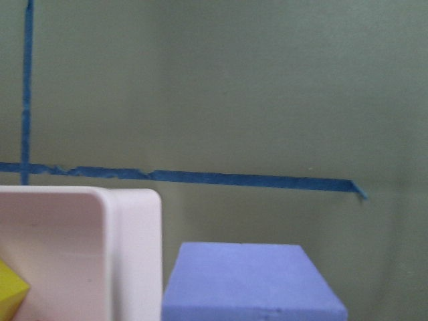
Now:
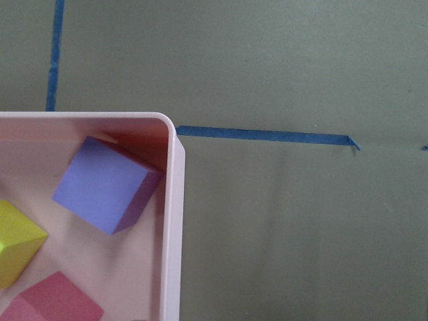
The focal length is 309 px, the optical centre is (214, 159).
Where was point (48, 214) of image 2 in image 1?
[28, 265]
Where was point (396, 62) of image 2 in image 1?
[412, 85]
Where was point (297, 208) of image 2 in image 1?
hidden
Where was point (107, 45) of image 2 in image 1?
[77, 84]
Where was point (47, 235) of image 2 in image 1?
[29, 286]
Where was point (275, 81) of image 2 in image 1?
[260, 116]
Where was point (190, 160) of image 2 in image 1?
[168, 210]
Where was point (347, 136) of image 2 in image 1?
[349, 181]
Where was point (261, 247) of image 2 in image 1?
hidden
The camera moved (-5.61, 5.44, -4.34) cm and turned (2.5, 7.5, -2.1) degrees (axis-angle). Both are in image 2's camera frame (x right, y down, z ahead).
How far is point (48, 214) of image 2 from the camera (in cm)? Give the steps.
In image 1: (28, 265)
Lens distortion: small
With the camera's turn undone = (28, 265) rotated by (-2.5, -7.5, 2.1) degrees = (-41, 283)
Parallax in x = -41 − 48 = -89 px
Pixels from centre = -41 − 214 = -255 px
Depth = (focal length × move right − pixels from centre × move ahead) ÷ parallax = (309 × (-5.61) − (-255) × (-4.34)) ÷ (-89) = (-1733.49 − 1106.7) ÷ (-89) = -2840.19 ÷ (-89) = 31.9 cm
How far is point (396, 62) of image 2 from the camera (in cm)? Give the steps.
In image 1: (412, 85)
Lens distortion: small
With the camera's turn undone = (412, 85) rotated by (-2.5, -7.5, 2.1) degrees = (360, 110)
Parallax in y = 110 − 62 = 48 px
Pixels from centre = 110 − 159 = -49 px
Depth = (focal length × move down − pixels from centre × move ahead) ÷ parallax = (309 × 5.44 − (-49) × (-4.34)) ÷ 48 = (1680.96 − 212.66) ÷ 48 = 1468.3 ÷ 48 = 30.6 cm
